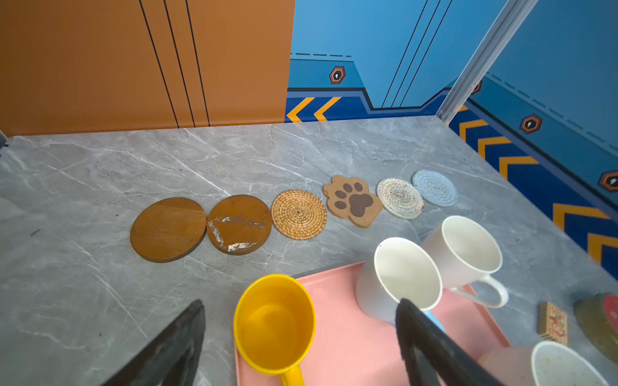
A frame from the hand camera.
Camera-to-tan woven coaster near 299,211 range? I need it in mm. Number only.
416

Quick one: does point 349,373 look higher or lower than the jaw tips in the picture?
lower

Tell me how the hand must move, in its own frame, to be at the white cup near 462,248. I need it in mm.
right: 257, down: 143 and forward: 200

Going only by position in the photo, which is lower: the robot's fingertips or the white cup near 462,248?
the robot's fingertips

